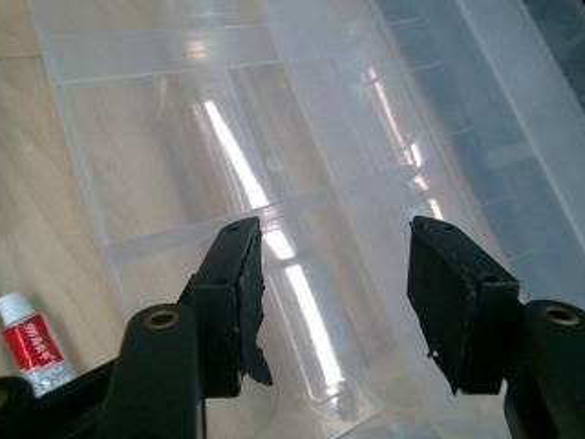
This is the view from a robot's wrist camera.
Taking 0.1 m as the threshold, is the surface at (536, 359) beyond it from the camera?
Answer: no
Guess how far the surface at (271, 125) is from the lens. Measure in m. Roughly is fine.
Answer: 0.33 m
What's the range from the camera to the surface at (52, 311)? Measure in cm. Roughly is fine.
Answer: 25 cm
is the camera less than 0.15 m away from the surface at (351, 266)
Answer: no
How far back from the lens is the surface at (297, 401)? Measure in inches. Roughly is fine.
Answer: 11 in
